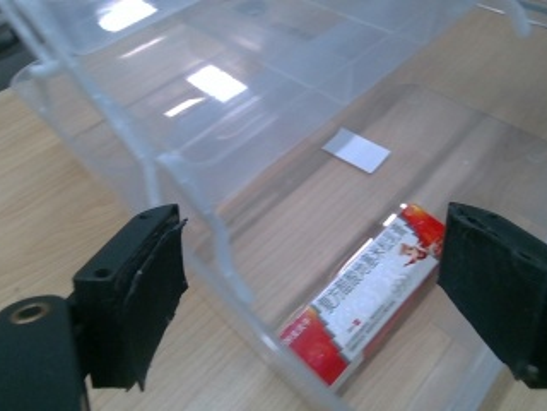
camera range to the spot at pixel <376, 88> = 0.388 metres.
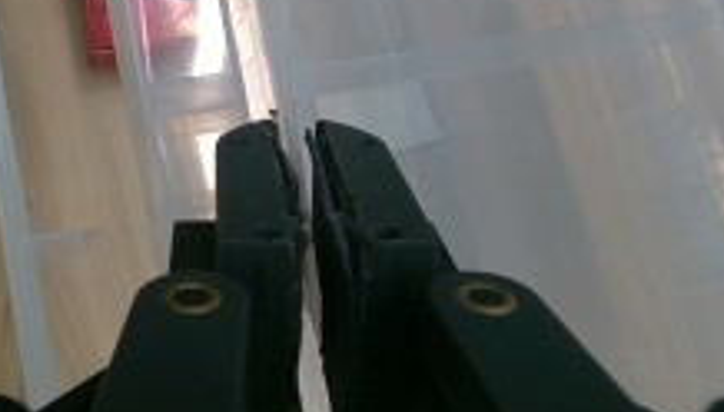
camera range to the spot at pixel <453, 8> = 0.191 metres.
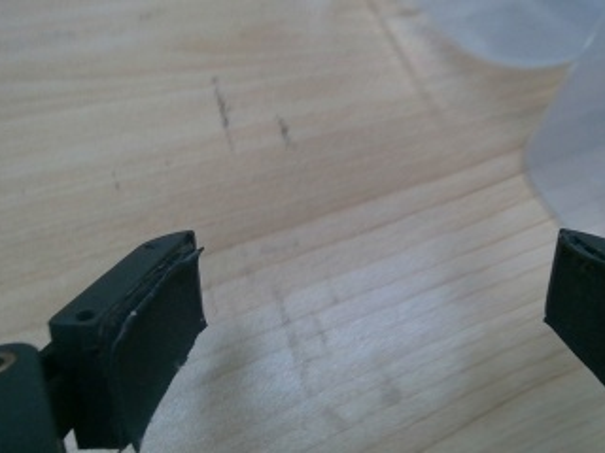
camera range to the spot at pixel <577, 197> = 0.140 metres.
